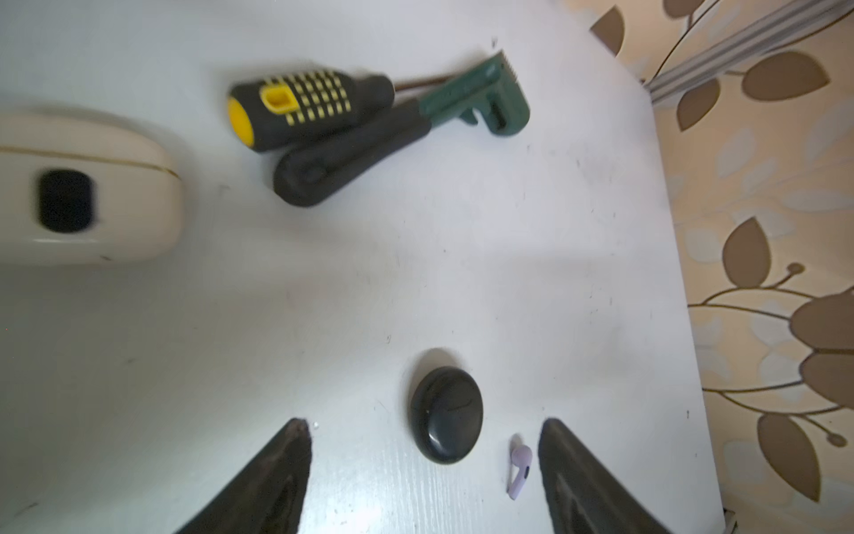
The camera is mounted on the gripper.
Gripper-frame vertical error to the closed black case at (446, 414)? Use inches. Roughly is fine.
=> 2 inches down.
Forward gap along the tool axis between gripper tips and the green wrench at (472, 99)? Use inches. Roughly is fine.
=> Approx. 7 inches.
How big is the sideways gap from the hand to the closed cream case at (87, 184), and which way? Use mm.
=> 106 millimeters to the left.
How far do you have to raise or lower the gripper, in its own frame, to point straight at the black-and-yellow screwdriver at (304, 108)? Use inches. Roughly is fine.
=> 3 inches up.
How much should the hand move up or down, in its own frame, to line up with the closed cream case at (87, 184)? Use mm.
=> 67 millimeters up.
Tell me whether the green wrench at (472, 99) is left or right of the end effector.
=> Right.
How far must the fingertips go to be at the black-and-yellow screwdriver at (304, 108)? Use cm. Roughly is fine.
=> Approx. 14 centimeters.
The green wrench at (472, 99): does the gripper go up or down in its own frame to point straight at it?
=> Up.
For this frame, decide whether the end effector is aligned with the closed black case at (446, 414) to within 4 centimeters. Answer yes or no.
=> No.
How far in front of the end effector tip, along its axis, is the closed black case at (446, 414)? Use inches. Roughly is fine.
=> Approx. 2 inches.
